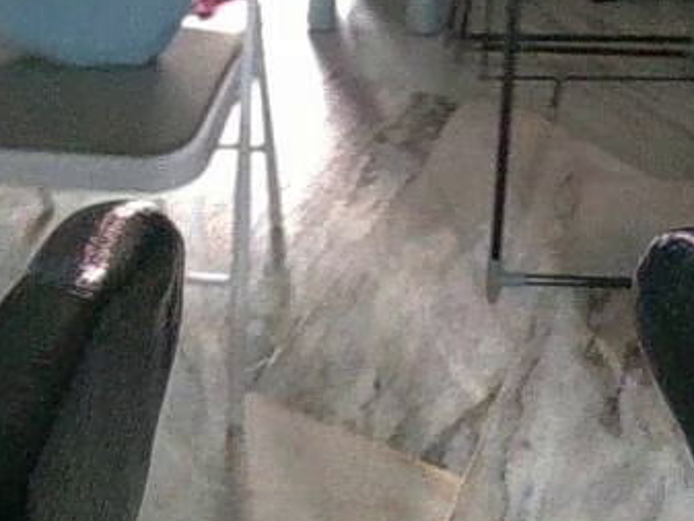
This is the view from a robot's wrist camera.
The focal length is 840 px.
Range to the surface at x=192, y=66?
37.3 inches

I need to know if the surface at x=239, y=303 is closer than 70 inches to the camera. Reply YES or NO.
YES

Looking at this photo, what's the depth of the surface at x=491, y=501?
38.5 inches

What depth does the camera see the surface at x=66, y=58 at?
37.0 inches

